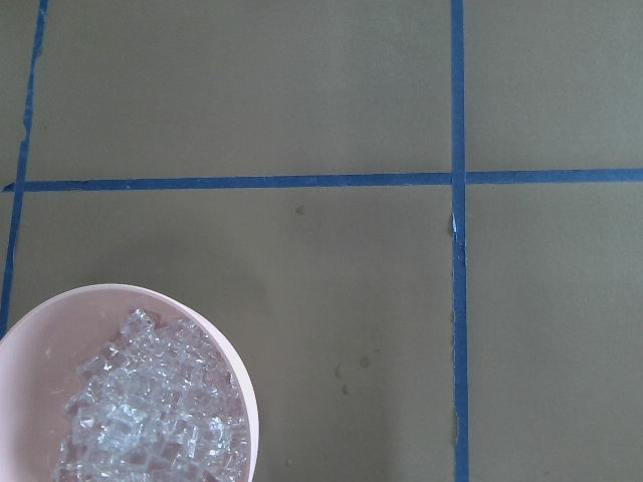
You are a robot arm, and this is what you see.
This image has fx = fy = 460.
Depth to the spot at pixel (565,81), please.
A. 7.4 inches B. 1.8 inches C. 14.7 inches D. 3.7 inches
C.
Compute the depth of the spot at pixel (275,243) in camera coordinates.
A. 3.5 inches B. 7.4 inches C. 32.6 inches D. 15.5 inches
D.
What's the straight distance from the spot at pixel (103,147) over to the spot at pixel (285,384)?
A. 2.4 inches B. 1.1 inches C. 10.8 inches D. 5.0 inches
C.
Is distance camera to the spot at pixel (298,202) smaller than 30 inches?
A. Yes B. No
A.
